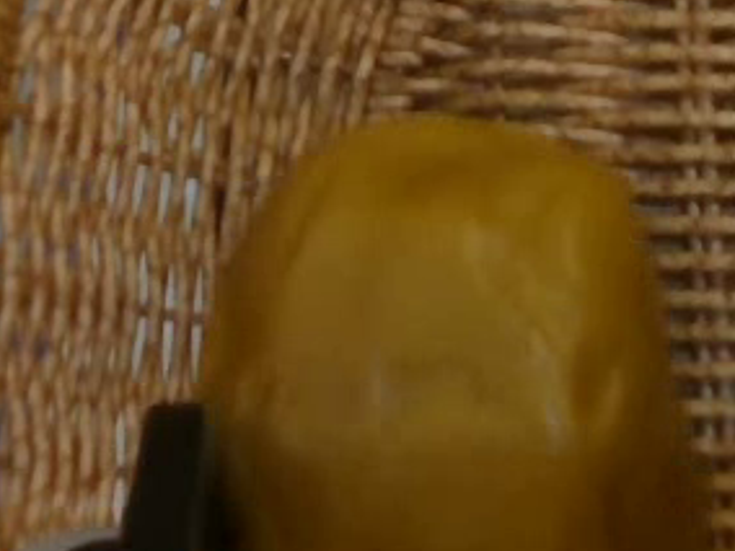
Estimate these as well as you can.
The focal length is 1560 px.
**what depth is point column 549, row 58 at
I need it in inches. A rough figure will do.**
Looks like 10 in.

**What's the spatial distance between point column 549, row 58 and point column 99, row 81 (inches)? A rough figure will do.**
About 3 in.

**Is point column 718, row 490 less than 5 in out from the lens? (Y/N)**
N

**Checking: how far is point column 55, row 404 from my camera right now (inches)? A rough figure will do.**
8 in, roughly.

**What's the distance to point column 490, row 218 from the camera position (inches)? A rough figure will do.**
Looks like 7 in.

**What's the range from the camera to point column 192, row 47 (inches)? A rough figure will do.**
Close to 9 in.

